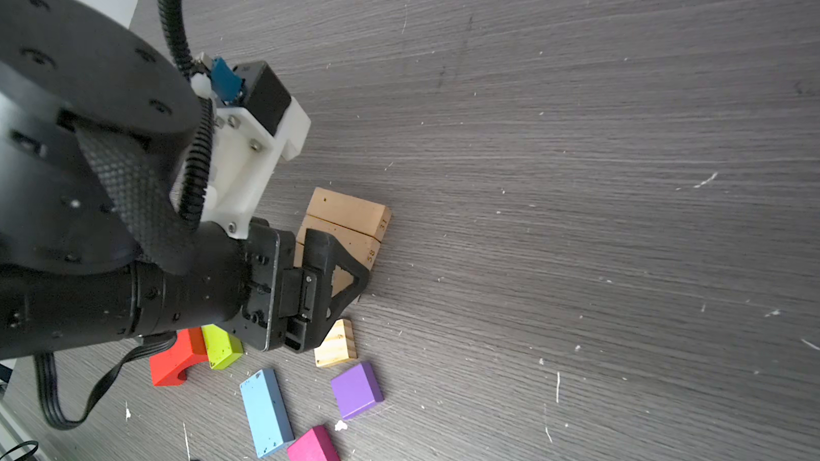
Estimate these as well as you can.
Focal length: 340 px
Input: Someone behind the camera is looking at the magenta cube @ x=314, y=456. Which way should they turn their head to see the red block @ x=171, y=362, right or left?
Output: Left
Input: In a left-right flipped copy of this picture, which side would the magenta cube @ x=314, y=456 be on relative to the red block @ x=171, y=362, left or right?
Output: Left
